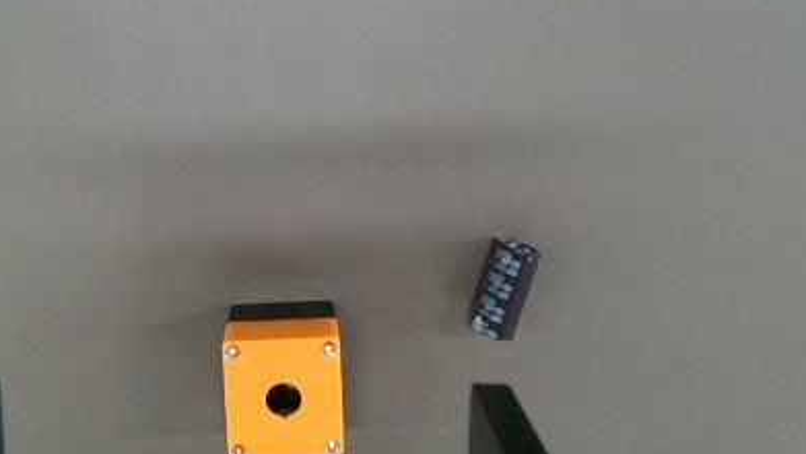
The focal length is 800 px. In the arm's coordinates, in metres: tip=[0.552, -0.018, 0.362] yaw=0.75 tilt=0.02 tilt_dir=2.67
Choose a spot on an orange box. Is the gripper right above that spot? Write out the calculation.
Orange box: at (283, 388)
Going straight down, the gripper lands at: (277, 146)
Gap right in the image ~ 0.002 m
Gap up in the image ~ -0.147 m
Image right, in the arm's axes = (cos(yaw), sin(yaw)) = (cos(0.75), sin(0.75)) = (0.732, 0.682)
Image up, in the arm's axes = (-sin(yaw), cos(yaw)) = (-0.682, 0.732)
Move = gap right * image right + gap up * image up = 0.002 * (0.732, 0.682) + (-0.147) * (-0.682, 0.732) = (0.102, -0.106) m
New position = tip + move = (0.552, -0.018) + (0.102, -0.106) = (0.654, -0.124) m
Length of the move = sqrt(0.102**2 + (-0.106)**2) = 0.147 m
Lined up (within 0.02 m)? 0.147 >= 0.02, so no
